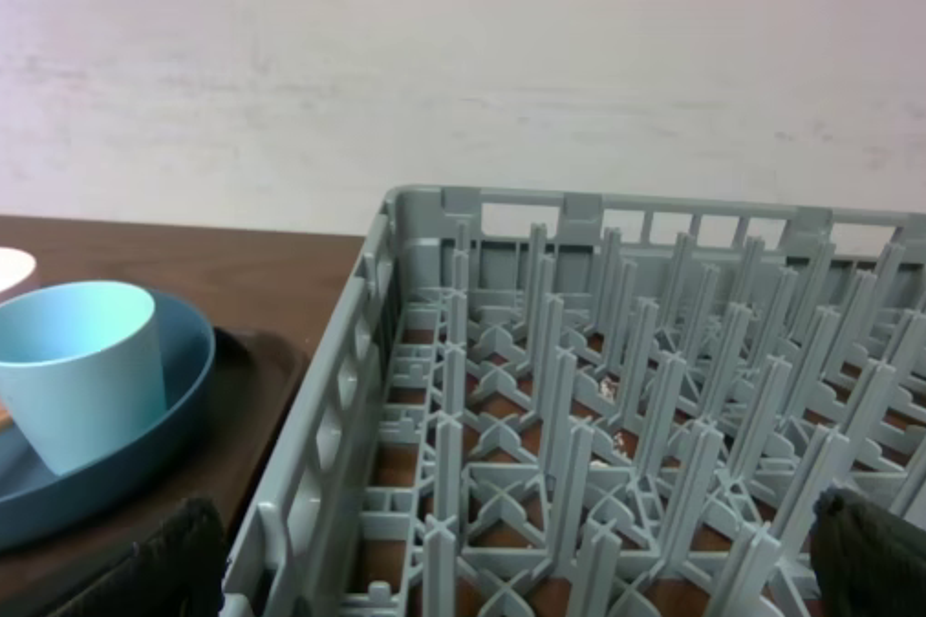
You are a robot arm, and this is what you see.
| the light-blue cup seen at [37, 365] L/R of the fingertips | Left. |
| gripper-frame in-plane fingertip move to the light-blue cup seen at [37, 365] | Left 8 inches, down 2 inches. |
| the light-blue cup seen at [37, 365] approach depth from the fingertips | 6 inches. |
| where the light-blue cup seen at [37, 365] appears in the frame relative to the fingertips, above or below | Above. |
